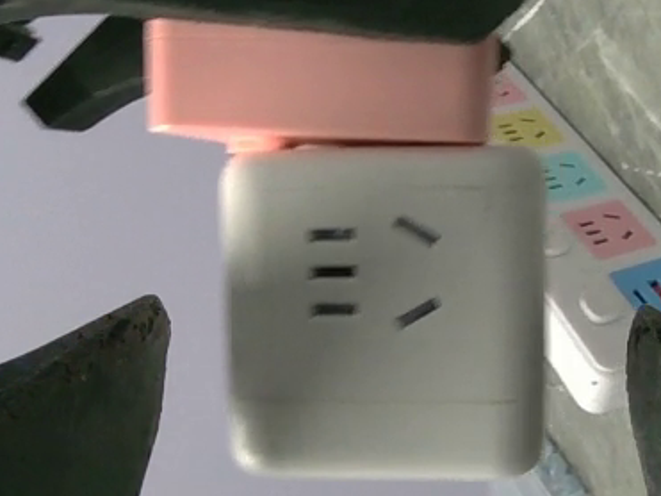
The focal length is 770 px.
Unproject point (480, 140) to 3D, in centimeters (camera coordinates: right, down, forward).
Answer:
(2.5, -1.8, 12.3)

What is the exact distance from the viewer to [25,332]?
0.68 metres

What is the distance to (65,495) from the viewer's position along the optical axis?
11.3 cm

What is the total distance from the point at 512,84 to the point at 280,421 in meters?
0.35

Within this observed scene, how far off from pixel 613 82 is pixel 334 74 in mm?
276

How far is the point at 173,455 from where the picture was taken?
687 millimetres

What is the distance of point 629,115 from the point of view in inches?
13.83

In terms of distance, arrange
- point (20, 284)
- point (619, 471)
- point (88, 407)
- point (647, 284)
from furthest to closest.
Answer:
point (20, 284) → point (619, 471) → point (647, 284) → point (88, 407)

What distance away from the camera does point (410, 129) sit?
12.3cm

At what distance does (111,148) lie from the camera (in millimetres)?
707

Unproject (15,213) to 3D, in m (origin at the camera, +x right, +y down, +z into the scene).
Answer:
(-0.263, -0.030, 0.687)

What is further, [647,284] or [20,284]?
[20,284]

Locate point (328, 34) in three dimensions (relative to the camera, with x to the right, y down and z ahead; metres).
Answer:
(0.000, -0.034, 0.122)

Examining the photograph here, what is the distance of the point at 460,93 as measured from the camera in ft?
0.40

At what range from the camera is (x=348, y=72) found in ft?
0.40

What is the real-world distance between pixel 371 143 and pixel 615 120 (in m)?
0.28

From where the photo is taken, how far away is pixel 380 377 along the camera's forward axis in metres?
0.13

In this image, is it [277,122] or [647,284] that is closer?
[277,122]

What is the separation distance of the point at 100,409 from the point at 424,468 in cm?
5.2

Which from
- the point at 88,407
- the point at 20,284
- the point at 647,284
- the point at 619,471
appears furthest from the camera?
the point at 20,284

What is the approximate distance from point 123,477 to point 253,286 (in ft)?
0.12

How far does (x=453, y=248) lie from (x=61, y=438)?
0.06 m
